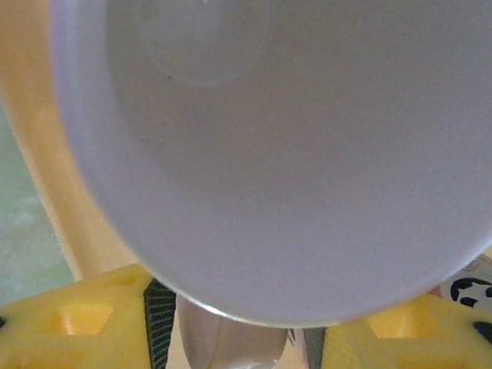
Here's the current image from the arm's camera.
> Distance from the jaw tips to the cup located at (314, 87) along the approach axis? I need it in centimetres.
3.0 centimetres
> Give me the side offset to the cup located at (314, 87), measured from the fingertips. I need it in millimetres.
Right 20 millimetres
